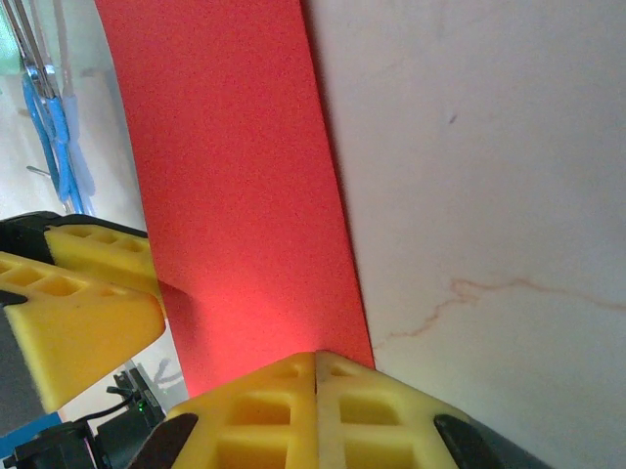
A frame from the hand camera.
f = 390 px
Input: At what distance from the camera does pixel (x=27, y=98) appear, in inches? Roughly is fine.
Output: Estimated at 17 inches.
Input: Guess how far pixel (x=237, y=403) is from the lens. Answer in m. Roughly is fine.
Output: 0.07 meters or so.
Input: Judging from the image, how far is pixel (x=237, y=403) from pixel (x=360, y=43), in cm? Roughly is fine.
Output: About 6 centimeters, straight-line.
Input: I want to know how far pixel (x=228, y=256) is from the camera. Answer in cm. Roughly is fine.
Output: The camera is 11 centimeters from pixel (x=228, y=256).
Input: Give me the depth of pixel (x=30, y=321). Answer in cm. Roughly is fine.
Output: Around 10 centimeters.
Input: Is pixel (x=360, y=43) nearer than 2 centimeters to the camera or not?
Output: no
